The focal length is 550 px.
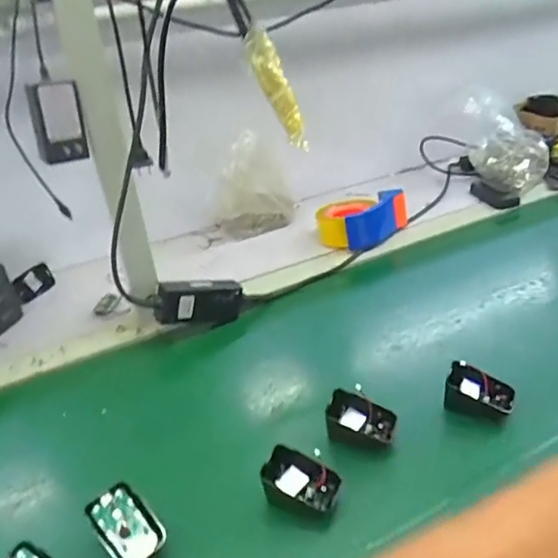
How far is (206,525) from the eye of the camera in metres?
0.614

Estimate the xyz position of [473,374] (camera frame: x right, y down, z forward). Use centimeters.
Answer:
(20.4, 10.0, 57.1)

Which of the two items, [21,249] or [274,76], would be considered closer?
[274,76]

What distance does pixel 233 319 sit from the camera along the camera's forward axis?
755mm

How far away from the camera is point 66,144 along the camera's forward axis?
58.4 cm

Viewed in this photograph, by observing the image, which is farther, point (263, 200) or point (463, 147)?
point (463, 147)

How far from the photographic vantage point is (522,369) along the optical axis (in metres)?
1.271

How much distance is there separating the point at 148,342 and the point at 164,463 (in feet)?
0.489

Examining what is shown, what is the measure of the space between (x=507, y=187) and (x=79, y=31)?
0.782 metres

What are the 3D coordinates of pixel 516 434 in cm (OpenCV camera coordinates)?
(58.7, 38.4, 135.0)

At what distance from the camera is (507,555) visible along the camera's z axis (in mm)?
250

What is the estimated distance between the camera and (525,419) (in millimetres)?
1333

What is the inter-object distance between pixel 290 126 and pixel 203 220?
89.4 centimetres

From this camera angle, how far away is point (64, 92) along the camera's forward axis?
0.585 metres

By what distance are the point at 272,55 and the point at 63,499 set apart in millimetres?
528

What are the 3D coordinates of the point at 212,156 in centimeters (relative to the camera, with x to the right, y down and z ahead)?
(-12.9, -23.6, 105.2)

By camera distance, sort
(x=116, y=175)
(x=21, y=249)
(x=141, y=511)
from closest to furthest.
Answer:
1. (x=141, y=511)
2. (x=116, y=175)
3. (x=21, y=249)

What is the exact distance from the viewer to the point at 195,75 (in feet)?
3.025

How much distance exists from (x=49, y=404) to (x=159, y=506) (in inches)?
6.69

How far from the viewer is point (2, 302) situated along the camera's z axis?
772 mm

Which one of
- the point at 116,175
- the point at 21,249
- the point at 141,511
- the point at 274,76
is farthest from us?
the point at 21,249

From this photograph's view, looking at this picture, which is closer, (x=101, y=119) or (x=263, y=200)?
(x=101, y=119)

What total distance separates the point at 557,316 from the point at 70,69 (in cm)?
108.1
